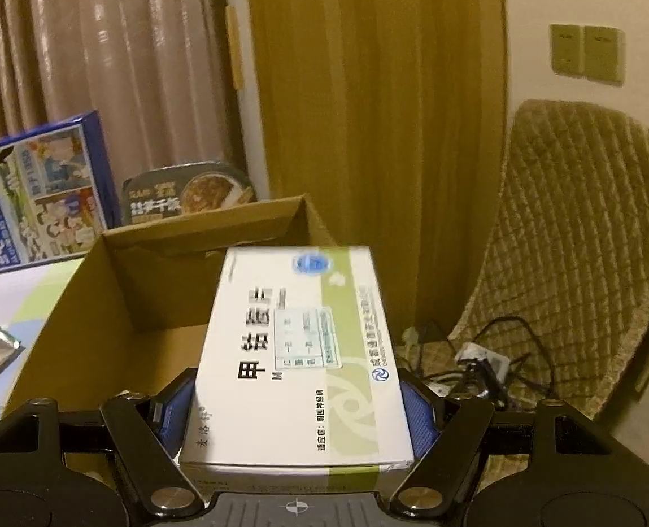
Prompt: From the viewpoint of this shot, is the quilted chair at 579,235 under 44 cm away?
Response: no

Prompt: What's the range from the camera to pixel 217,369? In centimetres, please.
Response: about 12.6 cm

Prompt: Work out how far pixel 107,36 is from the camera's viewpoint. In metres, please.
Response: about 1.185 m

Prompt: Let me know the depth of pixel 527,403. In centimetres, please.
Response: about 65.9 cm

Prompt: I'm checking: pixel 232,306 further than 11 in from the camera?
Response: no

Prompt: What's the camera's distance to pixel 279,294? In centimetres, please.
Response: about 15.7 cm

